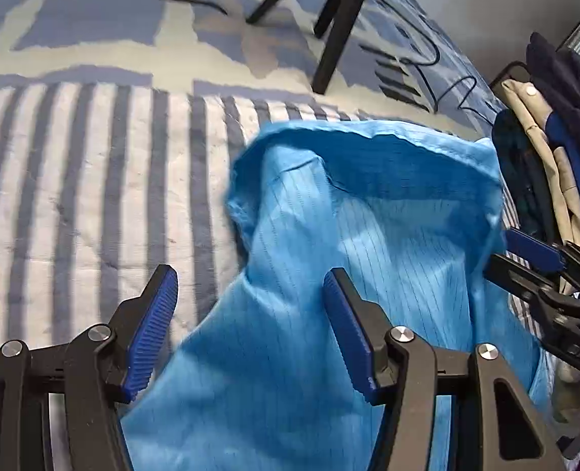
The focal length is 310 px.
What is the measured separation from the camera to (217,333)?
0.110 metres

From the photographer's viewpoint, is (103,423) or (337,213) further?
(337,213)

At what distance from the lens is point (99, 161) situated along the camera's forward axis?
12.6 cm

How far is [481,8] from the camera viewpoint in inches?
47.80

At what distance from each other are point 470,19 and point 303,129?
1.990 metres

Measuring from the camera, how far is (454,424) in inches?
2.62

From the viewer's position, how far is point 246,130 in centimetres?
17.4

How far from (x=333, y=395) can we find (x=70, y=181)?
14.6 cm

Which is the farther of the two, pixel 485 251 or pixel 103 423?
pixel 485 251

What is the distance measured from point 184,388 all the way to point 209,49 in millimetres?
229

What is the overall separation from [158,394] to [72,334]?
0.133 ft

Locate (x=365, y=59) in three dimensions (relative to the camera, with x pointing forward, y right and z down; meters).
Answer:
(0.331, 0.099, -0.209)

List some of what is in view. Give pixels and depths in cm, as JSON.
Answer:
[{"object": "light blue pinstriped garment", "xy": [399, 253], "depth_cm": 15.4}, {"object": "striped bedspread", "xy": [20, 203], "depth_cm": 10.0}]

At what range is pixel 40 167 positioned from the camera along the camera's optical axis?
0.360 ft

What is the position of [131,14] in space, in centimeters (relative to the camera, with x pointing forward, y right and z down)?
(19.1, -13.1, -18.5)

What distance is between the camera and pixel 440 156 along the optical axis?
0.471 feet

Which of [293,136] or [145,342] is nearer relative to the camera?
[145,342]

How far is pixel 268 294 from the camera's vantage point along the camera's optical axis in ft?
0.357
